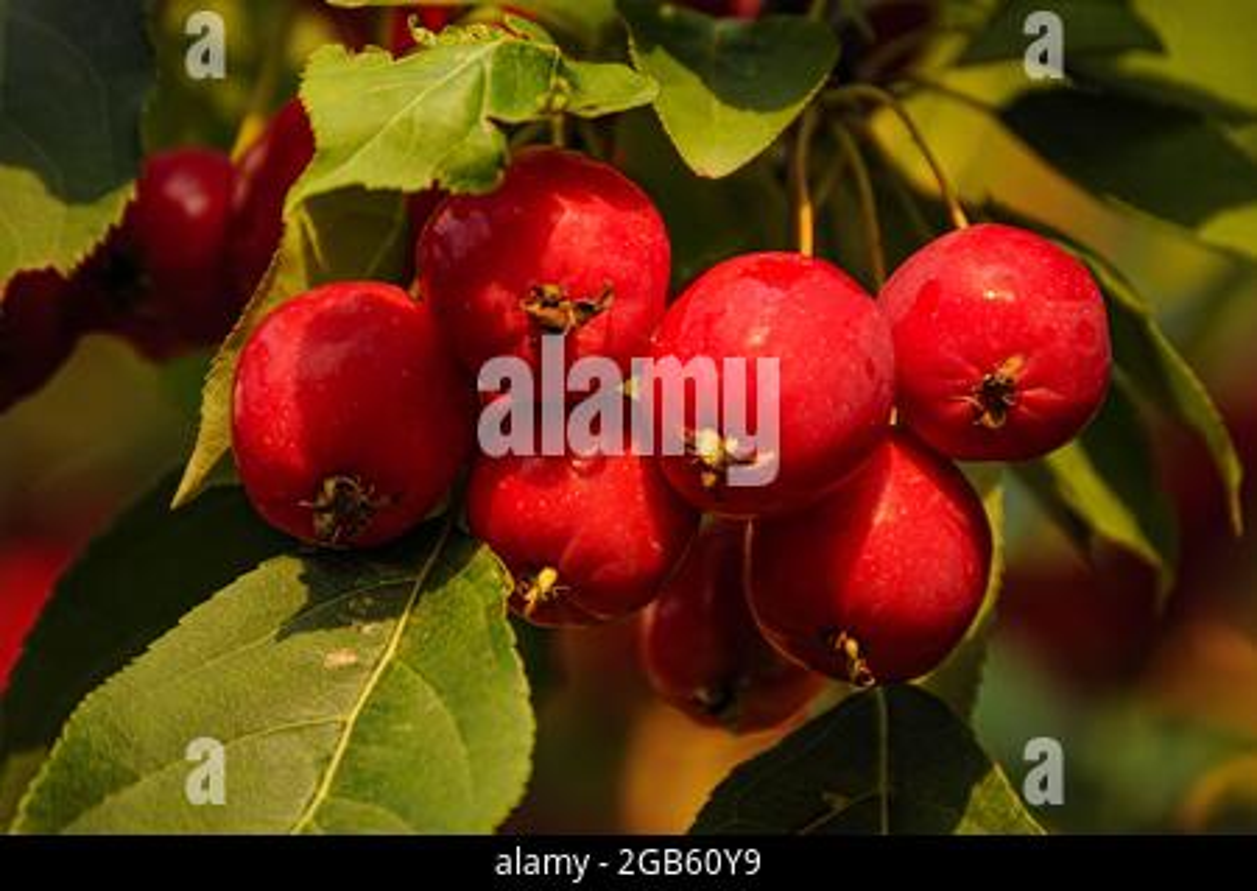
The distance from the camera to the apple stem located at <864, 202> is 370mm.
From the lens, the red crabapple located at <350, 414> is about 323mm away.
When the cluster of red crabapples located at <635, 518> and point <1048, 26> are compared by distance to the camera, the closer is the cluster of red crabapples located at <635, 518>.
The distance between the camera and the green leaf located at <311, 705> comes out to 332mm.
